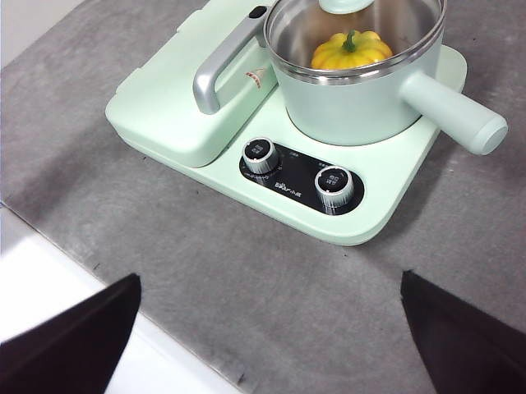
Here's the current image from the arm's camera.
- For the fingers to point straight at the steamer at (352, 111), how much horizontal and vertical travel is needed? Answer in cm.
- 7.2 cm right, 2.4 cm up
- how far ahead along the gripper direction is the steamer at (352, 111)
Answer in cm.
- 22.3 cm
